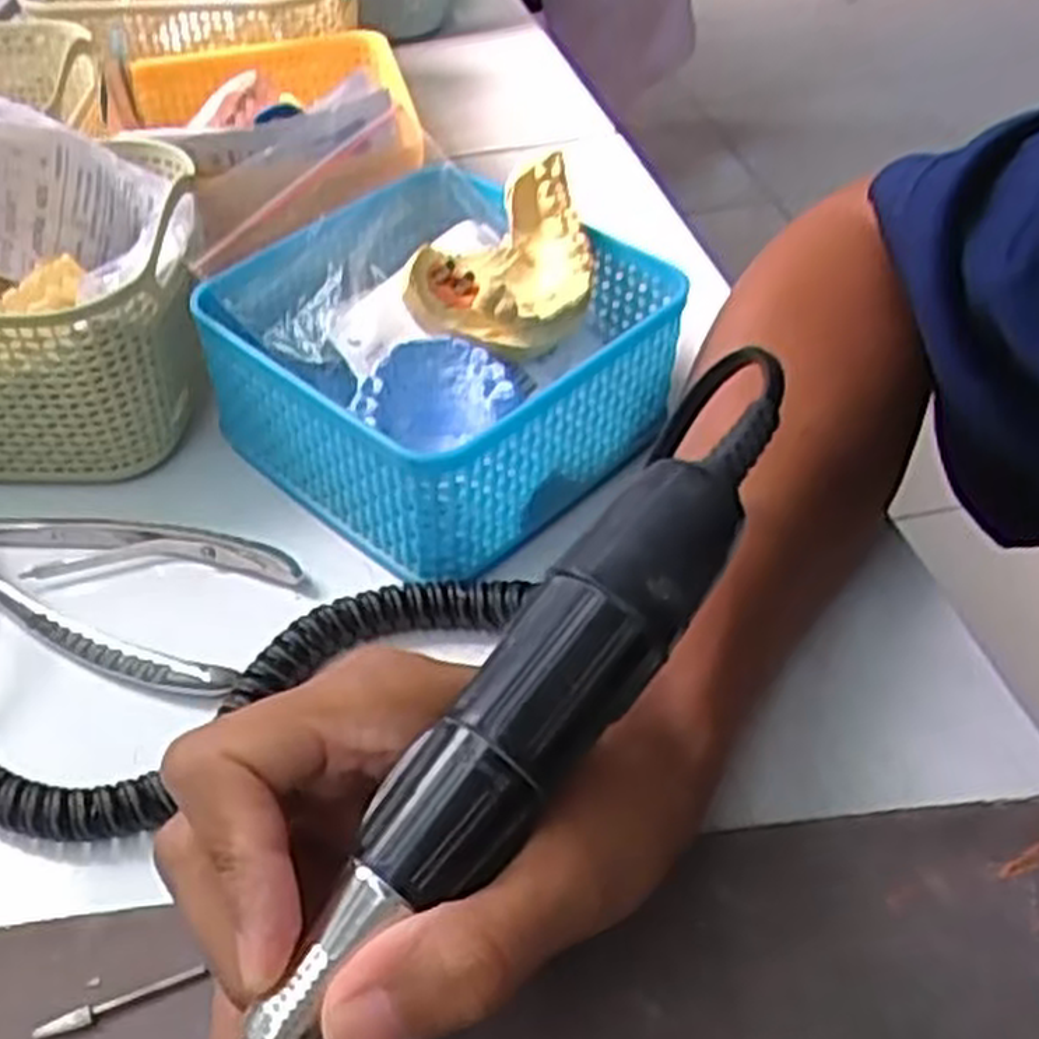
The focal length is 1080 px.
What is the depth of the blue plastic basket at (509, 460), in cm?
38.6
